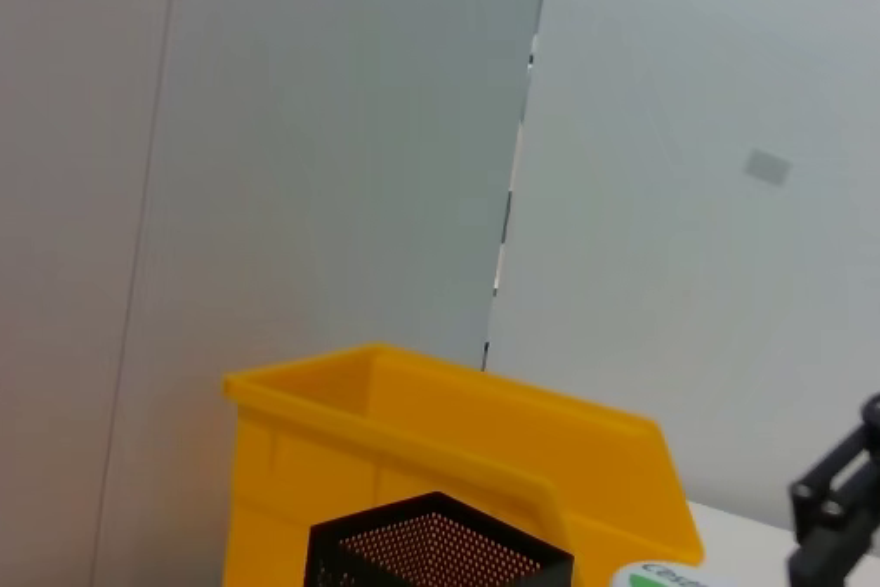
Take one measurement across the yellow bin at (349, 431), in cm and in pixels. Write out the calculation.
Actual size ≈ 22.2 cm
Edge pixels: (235, 466), (672, 466)
Apparent size = 672 − 235 = 437 px
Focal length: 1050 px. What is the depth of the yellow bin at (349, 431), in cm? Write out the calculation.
Depth = focal length × actual size ÷ apparent size = 1050 × 22.2 ÷ 437 = 53.3 cm
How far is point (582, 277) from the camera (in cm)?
85.5
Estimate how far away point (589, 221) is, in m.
0.853
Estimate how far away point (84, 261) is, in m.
0.497
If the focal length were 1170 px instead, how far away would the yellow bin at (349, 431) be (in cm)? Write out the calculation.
Depth = focal length × actual size ÷ apparent size = 1170 × 22.2 ÷ 437 = 59.4 cm
